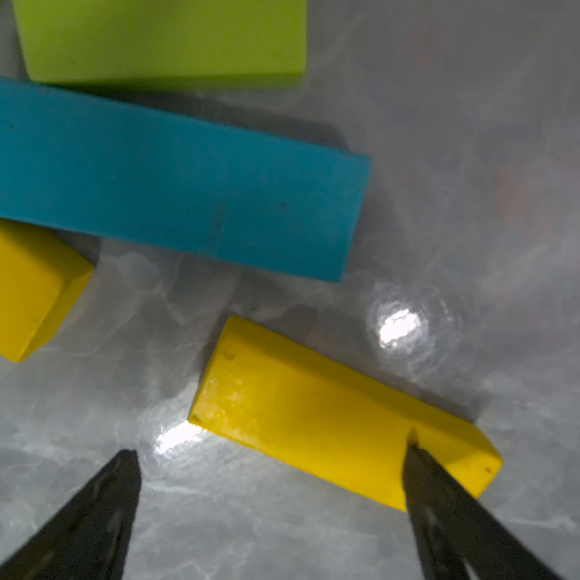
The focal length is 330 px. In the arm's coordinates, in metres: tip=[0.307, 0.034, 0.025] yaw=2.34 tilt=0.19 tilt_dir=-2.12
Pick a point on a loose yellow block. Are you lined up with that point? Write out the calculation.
Loose yellow block: at (335, 427)
Where the gripper would land: (260, 462)
Offset right in the image ≈ 0.022 m
Offset up in the image ≈ 0.012 m
Image right, in the arm's axes = (cos(yaw), sin(yaw)) = (cos(2.34), sin(2.34)) = (-0.696, 0.718)
Image up, in the arm's axes = (-sin(yaw), cos(yaw)) = (-0.718, -0.696)
Move = offset right · image right + offset up · image up = 0.022 · (-0.696, 0.718) + 0.012 · (-0.718, -0.696) = (-0.024, 0.007) m
Target = tip + move = (0.307, 0.034) + (-0.024, 0.007) = (0.283, 0.041) m
Length of the move = √((-0.024)² + 0.007²) = 0.025 m
Lined up (within 0.02 m)? 0.025 ≥ 0.02, so no
